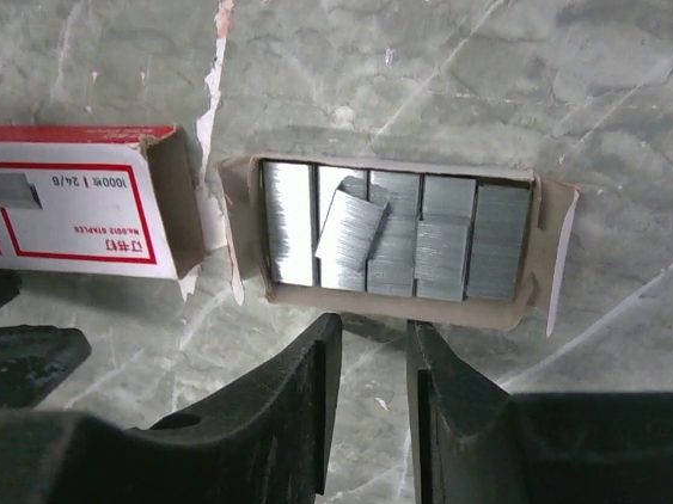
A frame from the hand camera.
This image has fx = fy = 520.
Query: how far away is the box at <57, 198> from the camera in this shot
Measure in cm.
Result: 13.2
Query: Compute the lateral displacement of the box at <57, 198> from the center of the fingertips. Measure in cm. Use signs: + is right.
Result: -8.1
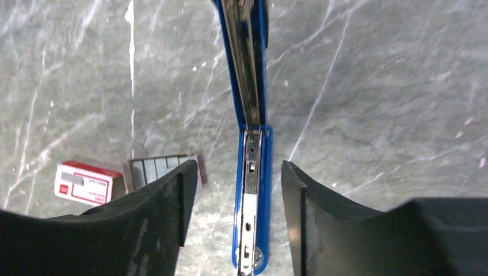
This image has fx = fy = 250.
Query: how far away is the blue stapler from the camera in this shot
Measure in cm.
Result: 12.4
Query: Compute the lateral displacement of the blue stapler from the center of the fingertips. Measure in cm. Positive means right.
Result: 0.3
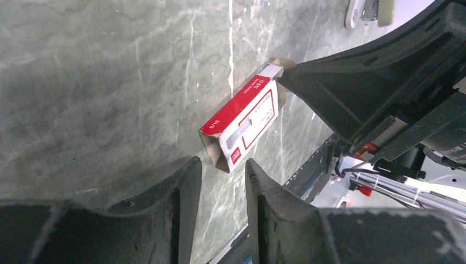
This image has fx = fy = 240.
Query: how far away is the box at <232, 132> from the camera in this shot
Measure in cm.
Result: 15.6
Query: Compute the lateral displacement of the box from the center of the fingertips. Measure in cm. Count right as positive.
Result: 0.6
